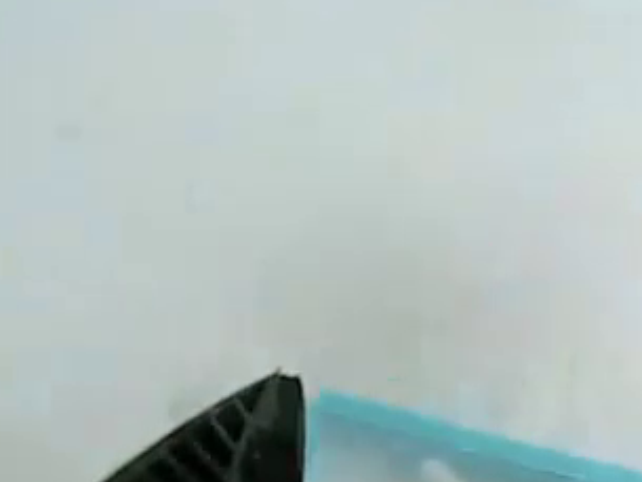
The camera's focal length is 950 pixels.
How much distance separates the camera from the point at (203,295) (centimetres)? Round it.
37 cm from the camera.
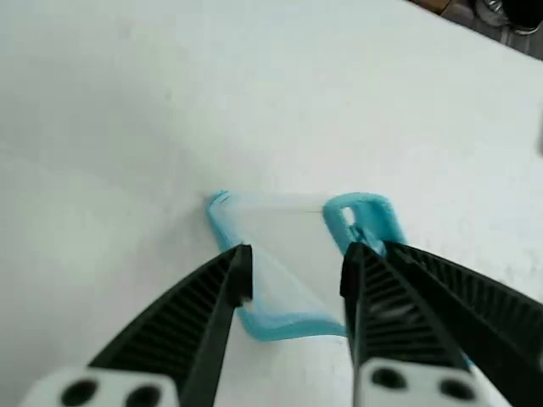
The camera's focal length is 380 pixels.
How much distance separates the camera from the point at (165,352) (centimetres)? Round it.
9 cm from the camera.
